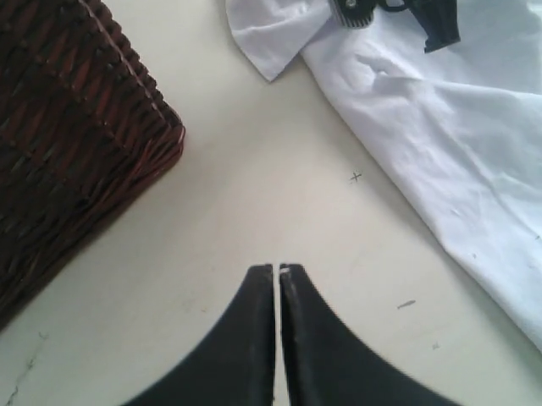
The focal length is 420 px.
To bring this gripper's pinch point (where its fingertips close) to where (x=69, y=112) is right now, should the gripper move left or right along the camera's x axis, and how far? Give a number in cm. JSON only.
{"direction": "left", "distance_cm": 12.6}

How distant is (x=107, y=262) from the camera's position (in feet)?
1.146

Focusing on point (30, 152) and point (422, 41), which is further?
point (422, 41)

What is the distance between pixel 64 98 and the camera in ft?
0.827

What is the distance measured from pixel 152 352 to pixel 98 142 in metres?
0.161

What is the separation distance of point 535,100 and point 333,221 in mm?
177

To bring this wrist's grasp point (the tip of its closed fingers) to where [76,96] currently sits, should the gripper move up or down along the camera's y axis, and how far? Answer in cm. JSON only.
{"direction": "up", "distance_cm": 8.6}

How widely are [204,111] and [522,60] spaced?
0.898ft

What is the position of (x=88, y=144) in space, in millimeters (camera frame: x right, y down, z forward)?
(-125, -28, 290)

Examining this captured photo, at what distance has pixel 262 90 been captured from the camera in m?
0.394

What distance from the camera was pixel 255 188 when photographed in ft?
1.166

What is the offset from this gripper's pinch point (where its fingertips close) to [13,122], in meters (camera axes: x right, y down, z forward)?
(-0.143, -0.066, 0.112)

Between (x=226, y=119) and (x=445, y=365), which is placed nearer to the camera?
(x=445, y=365)

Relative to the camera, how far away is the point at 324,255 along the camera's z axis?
12.75 inches

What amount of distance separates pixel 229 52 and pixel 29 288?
0.274 metres

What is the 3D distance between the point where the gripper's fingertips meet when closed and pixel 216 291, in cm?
21.8

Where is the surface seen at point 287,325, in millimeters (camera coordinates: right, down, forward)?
(4, 32, 94)

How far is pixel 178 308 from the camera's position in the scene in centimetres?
32.6

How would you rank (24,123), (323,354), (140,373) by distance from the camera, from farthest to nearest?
(140,373), (24,123), (323,354)

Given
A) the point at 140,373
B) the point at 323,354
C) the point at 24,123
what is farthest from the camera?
the point at 140,373

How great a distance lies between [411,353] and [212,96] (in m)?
0.274

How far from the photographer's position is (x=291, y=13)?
41.9 centimetres

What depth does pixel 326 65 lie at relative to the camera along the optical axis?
384 millimetres

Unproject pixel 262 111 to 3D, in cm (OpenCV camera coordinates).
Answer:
(-0.7, -6.7, 38.5)

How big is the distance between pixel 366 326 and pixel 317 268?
0.175ft

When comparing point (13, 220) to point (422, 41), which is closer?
point (13, 220)

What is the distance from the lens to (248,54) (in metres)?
0.411
